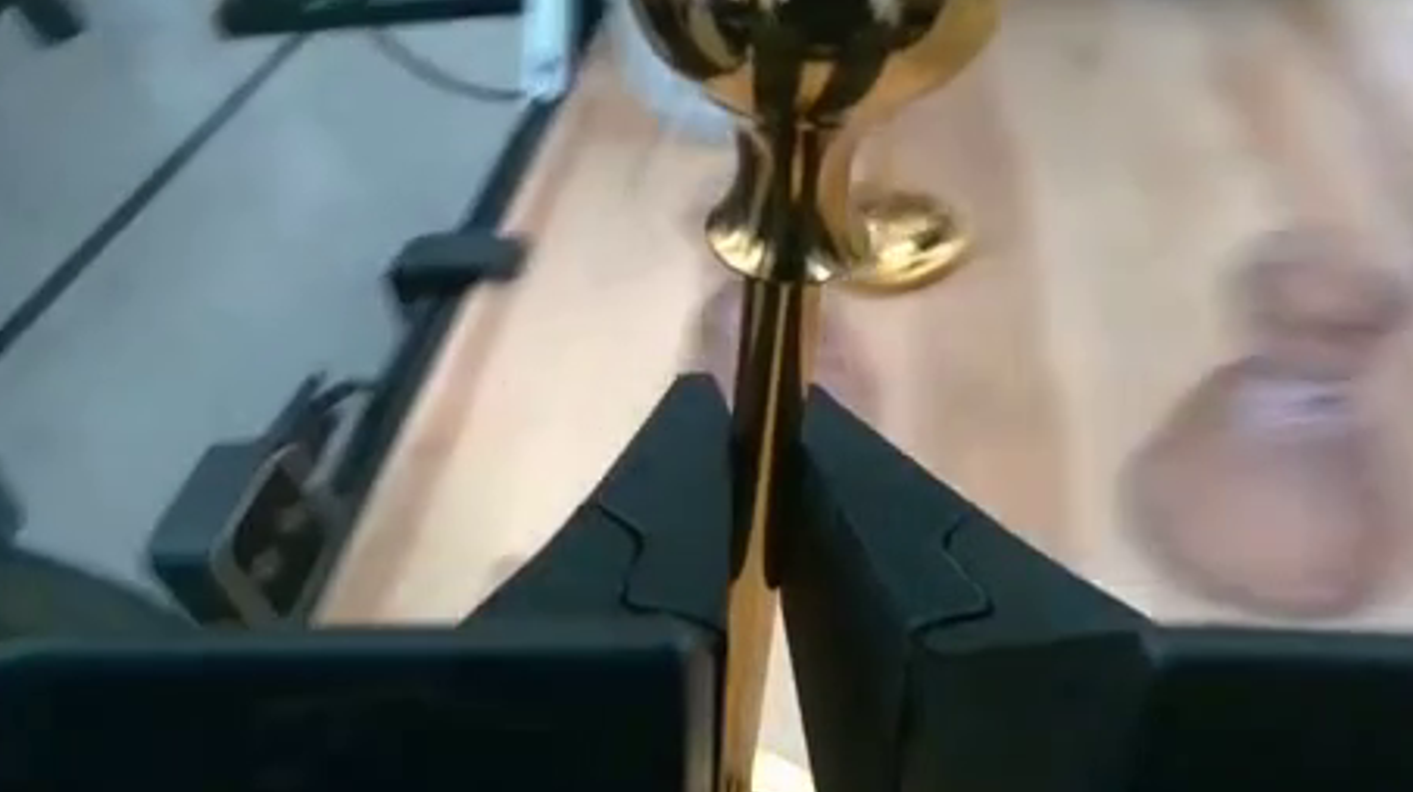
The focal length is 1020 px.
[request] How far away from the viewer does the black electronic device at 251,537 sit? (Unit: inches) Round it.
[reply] 11
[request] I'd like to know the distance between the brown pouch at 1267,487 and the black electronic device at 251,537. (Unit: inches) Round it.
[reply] 12
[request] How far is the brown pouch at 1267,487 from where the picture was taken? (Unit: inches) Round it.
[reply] 11
